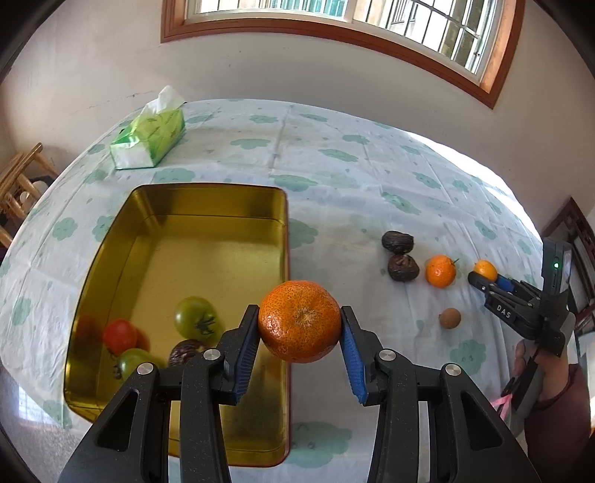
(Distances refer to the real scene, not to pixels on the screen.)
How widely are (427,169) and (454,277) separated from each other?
12.12 inches

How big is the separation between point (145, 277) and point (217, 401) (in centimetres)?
18.5

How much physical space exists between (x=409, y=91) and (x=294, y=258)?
37.21 inches

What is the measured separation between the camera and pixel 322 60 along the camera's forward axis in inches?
25.43

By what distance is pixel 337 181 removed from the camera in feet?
1.076

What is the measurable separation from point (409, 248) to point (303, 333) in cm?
19.2

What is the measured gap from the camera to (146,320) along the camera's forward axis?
169 mm

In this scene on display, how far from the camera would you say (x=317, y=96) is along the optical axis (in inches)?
30.34

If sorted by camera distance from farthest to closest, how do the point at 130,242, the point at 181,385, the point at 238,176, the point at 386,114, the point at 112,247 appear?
1. the point at 386,114
2. the point at 238,176
3. the point at 130,242
4. the point at 112,247
5. the point at 181,385

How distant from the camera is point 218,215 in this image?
24.7 centimetres

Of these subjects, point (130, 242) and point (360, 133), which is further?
point (360, 133)

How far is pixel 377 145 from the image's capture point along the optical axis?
0.439 meters

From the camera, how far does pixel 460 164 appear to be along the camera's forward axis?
0.510 metres

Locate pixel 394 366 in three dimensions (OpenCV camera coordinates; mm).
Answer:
(33, 40, 67)

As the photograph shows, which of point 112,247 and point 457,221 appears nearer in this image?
point 112,247

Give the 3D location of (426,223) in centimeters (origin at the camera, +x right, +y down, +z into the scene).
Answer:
(19.3, -4.2, 30.6)

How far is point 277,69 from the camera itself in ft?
2.242

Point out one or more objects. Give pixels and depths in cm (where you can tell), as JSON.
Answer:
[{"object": "green tissue pack", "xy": [149, 139], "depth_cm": 26.5}, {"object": "gold toffee tin", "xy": [223, 238], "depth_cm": 23.5}, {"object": "mandarin", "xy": [299, 321], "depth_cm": 9.7}, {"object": "wooden chair", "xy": [19, 178]}, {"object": "red tomato", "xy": [120, 336], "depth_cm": 13.4}, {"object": "dark wrinkled fruit", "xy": [186, 351], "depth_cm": 13.8}]
